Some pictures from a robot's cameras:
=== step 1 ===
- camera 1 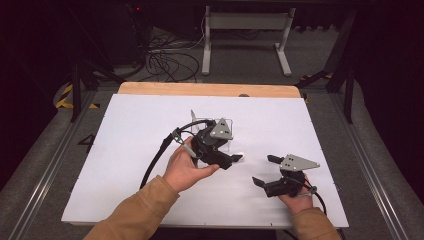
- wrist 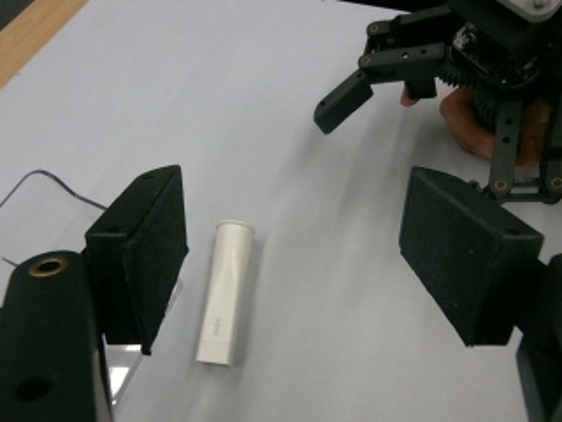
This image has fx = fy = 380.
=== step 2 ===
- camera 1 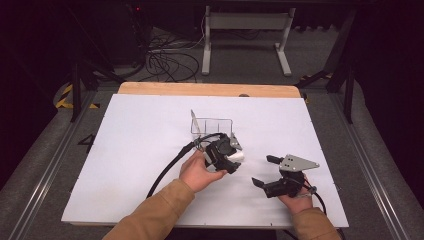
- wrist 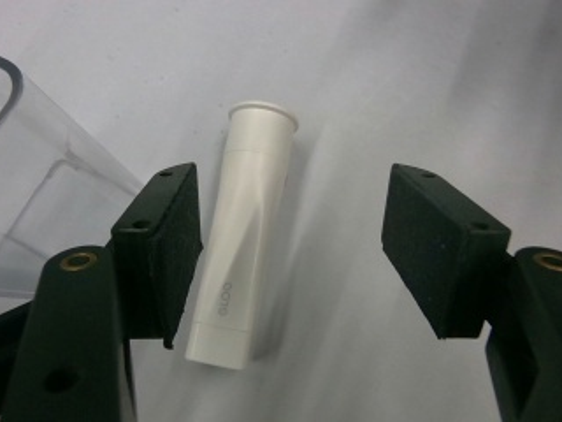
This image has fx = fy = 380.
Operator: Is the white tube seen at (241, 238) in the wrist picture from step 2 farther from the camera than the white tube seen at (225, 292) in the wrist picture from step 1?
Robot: no
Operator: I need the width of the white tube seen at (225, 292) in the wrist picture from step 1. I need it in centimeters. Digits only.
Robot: 1.8
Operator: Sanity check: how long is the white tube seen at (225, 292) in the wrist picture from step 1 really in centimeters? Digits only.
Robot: 8.7
